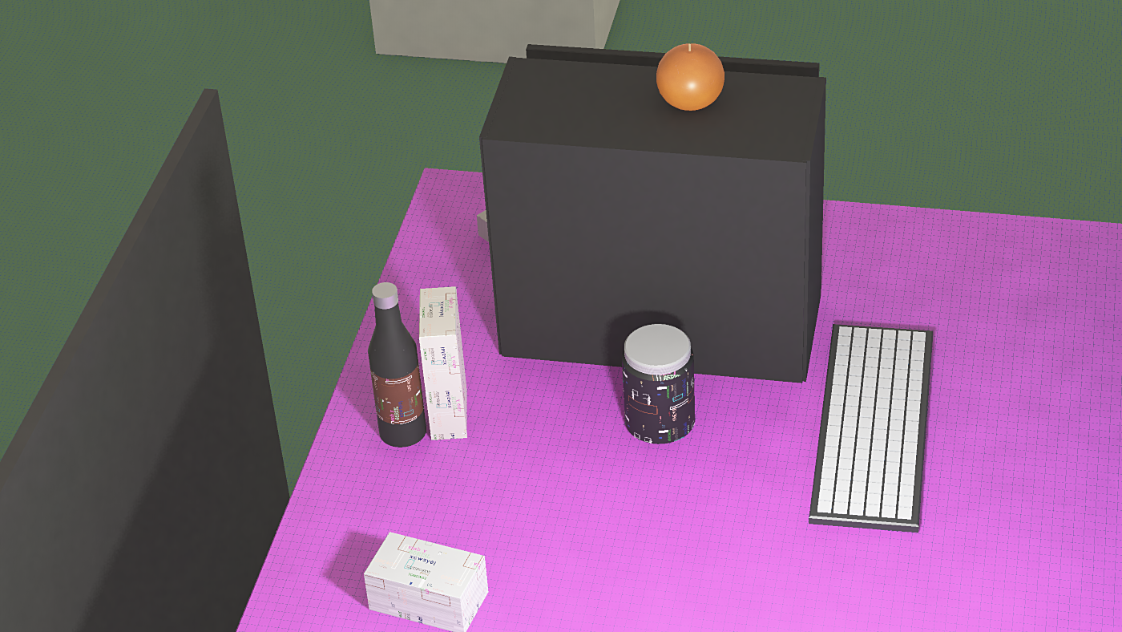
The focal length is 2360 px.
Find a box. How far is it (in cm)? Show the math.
Location: (443, 362)
Edge pixels: (435, 288), (450, 438)
Apparent span = √((450 - 435)² + (438 - 288)²) = 151 px
Physical span ≈ 19.3 cm
Distance = focal length · physical span / apparent span = 2360 · 19.3 / 151 = 301.6 cm
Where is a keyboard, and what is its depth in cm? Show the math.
Location: (873, 429)
Edge pixels: (820, 423), (925, 431)
Apparent span = √((925 - 820)² + (431 - 423)²) = 105 px
Physical span ≈ 12.9 cm
Distance = focal length · physical span / apparent span = 2360 · 12.9 / 105 = 289.9 cm
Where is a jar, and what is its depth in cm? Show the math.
Location: (658, 384)
Edge pixels: (657, 324), (659, 443)
Apparent span = √((659 - 657)² + (443 - 324)²) = 119 px
Physical span ≈ 14.9 cm
Distance = focal length · physical span / apparent span = 2360 · 14.9 / 119 = 295.5 cm
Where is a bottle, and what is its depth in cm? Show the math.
Location: (395, 373)
Edge pixels: (370, 367), (417, 361)
Apparent span = √((417 - 370)² + (367 - 361)²) = 47 px
Physical span ≈ 5.8 cm
Distance = focal length · physical span / apparent span = 2360 · 5.8 / 47 = 291.2 cm
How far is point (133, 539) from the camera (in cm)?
324.2
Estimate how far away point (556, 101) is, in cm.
291.7
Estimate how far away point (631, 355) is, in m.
2.878
